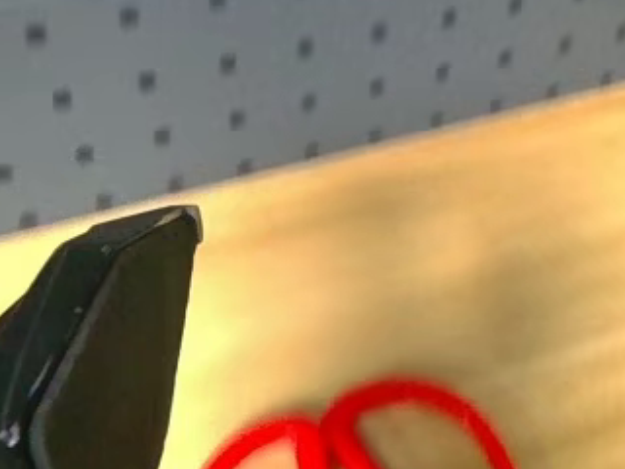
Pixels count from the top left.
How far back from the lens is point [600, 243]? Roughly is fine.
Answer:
~26 centimeters
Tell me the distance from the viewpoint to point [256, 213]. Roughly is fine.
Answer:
~27 centimeters
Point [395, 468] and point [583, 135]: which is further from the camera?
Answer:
point [583, 135]
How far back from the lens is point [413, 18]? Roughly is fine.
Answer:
~24 centimeters
